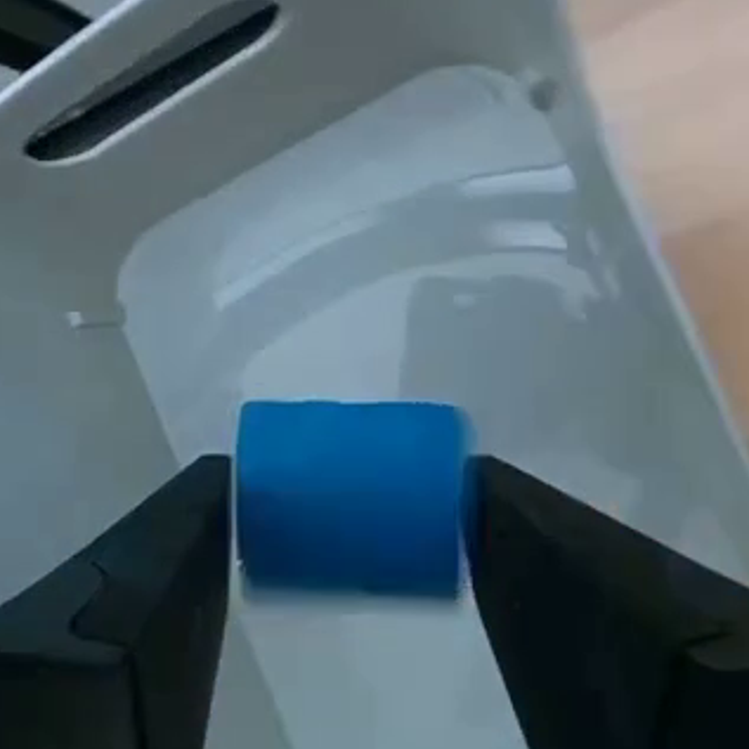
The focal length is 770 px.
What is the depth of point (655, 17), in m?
0.16
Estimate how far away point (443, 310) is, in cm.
18.4
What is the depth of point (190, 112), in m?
0.16
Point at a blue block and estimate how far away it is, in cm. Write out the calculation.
Location: (350, 469)
Opposite edges: (237, 499), (466, 499)
Size in the image = 466 - 237 = 229 px
True size ≈ 2.9 cm
Depth = focal length * true size / size in the image = 770 * 2.9 / 229 = 9.8 cm
